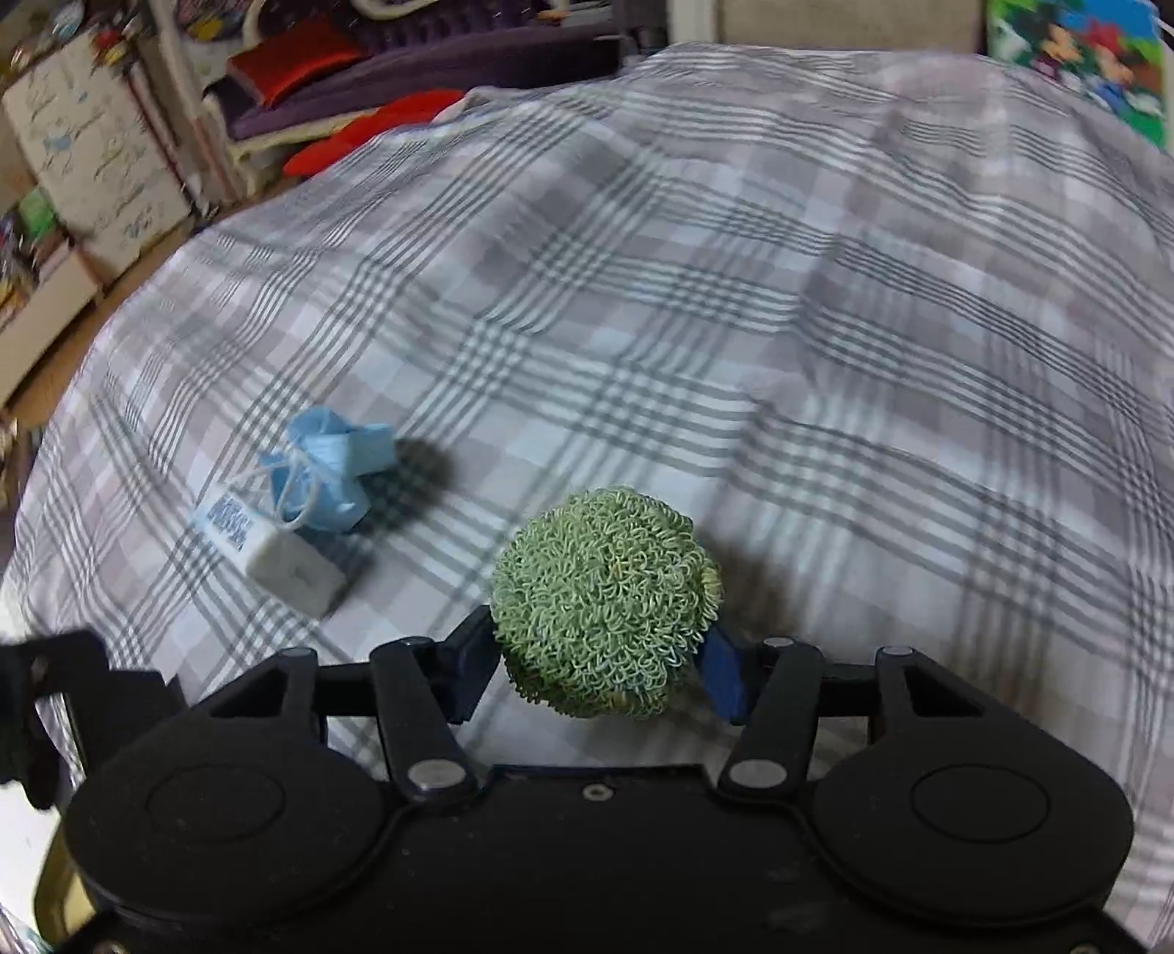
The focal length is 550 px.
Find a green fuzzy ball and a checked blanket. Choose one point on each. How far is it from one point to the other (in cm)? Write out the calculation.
Green fuzzy ball: pixel (605, 597), depth ~ 11.3 cm
Checked blanket: pixel (858, 310), depth ~ 26.9 cm
Gap in the image plane ~ 18.5 cm
Depth gap = 26.9 - 11.3 = 15.6 cm
Total distance = sqrt(gap in the image plane**2 + depth gap**2) = sqrt(18.5**2 + 15.6**2) = 24.2 cm
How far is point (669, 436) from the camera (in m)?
0.237
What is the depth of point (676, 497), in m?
0.219
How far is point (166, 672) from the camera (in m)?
0.211
